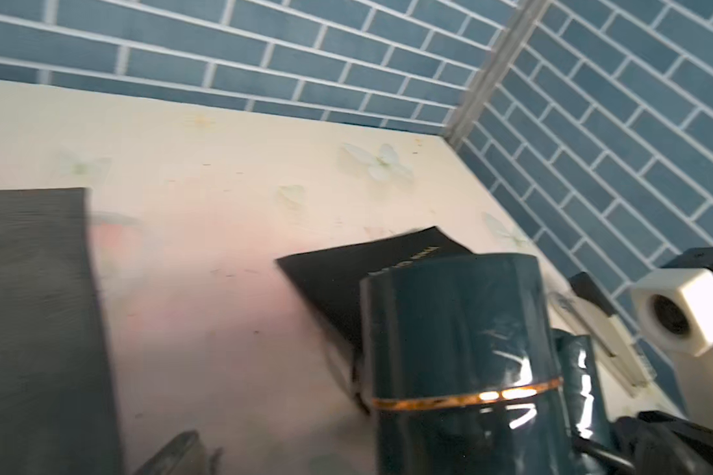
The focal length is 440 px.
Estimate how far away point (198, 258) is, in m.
0.364
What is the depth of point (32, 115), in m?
0.379
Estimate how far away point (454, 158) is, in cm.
78.8
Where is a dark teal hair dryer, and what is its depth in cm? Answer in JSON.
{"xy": [457, 422], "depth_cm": 12.2}
